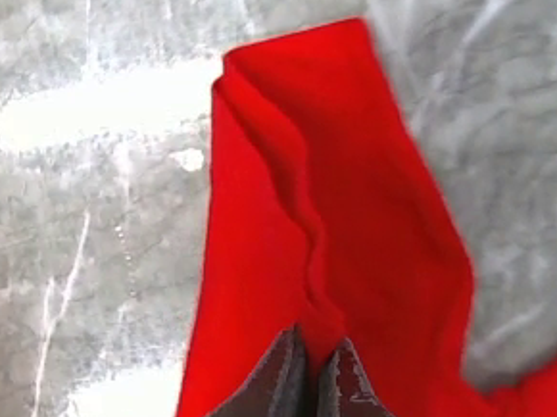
depth of the surface at (556, 8): 8 inches
the surface at (490, 294) observed depth: 9 inches
lens-to-surface at (333, 239) distance: 8 inches
